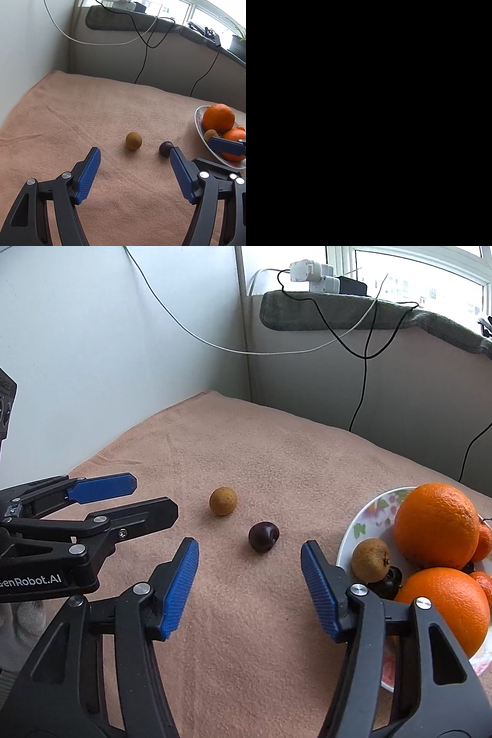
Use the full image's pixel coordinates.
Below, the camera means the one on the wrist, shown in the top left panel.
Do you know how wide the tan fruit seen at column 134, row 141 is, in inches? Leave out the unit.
1
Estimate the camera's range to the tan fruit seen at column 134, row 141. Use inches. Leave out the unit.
7
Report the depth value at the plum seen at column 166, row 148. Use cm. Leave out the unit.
19
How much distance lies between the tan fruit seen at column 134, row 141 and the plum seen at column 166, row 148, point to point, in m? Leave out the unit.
0.05
